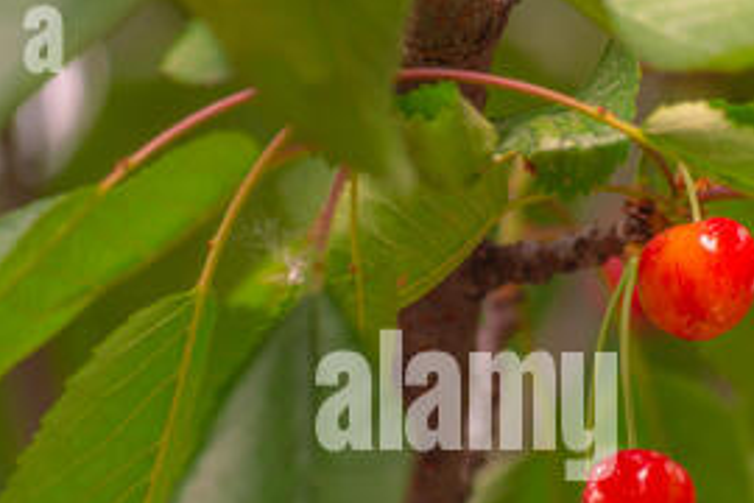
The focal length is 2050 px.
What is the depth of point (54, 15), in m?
0.282
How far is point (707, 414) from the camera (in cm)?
54.9
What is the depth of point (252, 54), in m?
0.279
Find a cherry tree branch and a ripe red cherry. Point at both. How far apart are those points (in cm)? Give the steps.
Cherry tree branch: pixel (557, 252), depth ≈ 40.2 cm
Ripe red cherry: pixel (699, 278), depth ≈ 34.1 cm
Difference across the image ≈ 2.3 cm
Depth difference = 40.2 − 34.1 = 6.1 cm
Straight-line distance = √(difference across the image² + depth difference²) = √(2.3² + 6.1²) = 6.5 cm
